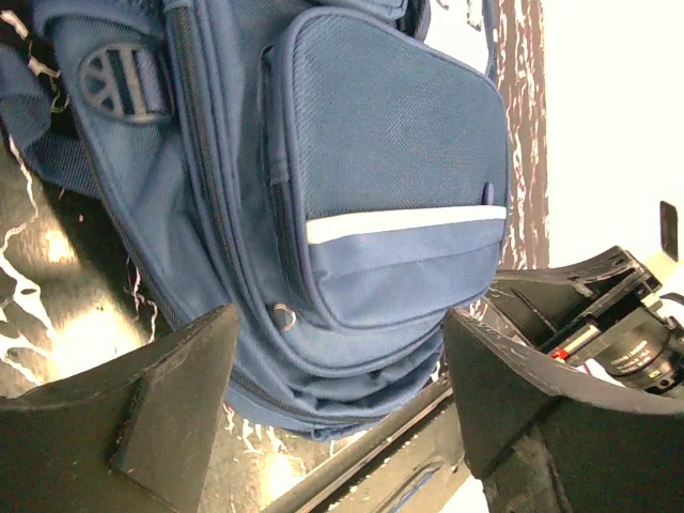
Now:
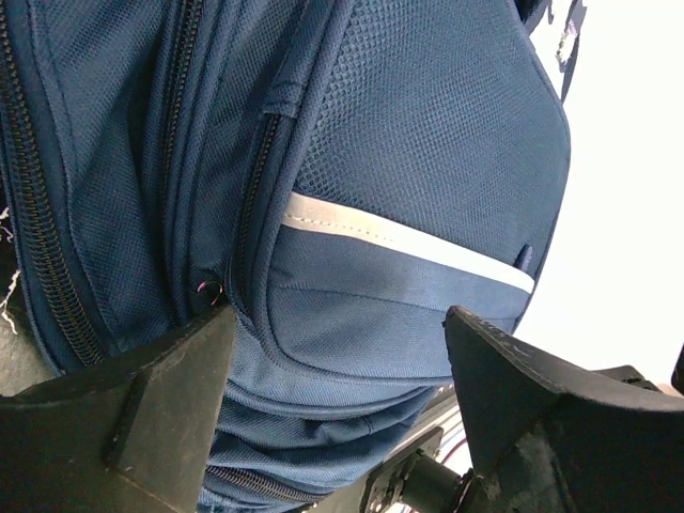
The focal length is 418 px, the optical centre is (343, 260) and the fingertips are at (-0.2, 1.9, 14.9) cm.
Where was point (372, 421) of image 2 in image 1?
[414, 357]
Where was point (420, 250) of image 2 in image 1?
[400, 223]
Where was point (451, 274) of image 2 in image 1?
[428, 230]
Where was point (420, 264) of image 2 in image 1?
[404, 233]
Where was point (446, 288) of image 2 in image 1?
[429, 241]
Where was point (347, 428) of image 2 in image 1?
[398, 368]
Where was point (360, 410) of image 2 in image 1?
[405, 352]
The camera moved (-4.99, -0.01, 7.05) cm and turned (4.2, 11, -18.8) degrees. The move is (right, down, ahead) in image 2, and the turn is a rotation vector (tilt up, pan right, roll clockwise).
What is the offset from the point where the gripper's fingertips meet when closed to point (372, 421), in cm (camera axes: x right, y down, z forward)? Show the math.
In image 1: (414, 357)
Lens distortion: small
Corrected for the turn = (414, 357) rotated by (-4.2, -11, 18.8) degrees = (295, 394)
Parallax in x = 295 - 372 = -77 px
Pixels from centre = 295 - 343 = -48 px
Depth = (focal length · move right - pixels from centre · move ahead) / parallax = (418 · (-4.99) - (-48) · 7.05) / (-77) = (-2085.82 - (-338.4)) / (-77) = -1747.42 / (-77) = 22.7 cm
Right of the camera = (x - centre x) · depth / focal length = (372 - 343) · 22.7 / 418 = 1.6 cm
Down from the camera = (y - centre y) · depth / focal length = (421 - 260) · 22.7 / 418 = 8.7 cm
From the fingertips = (right, down, depth) - fingertips = (1.6, 8.7, 22.7) - (-0.2, 1.9, 14.9) = (1.8, 6.8, 7.8) cm
Between the fingers? no
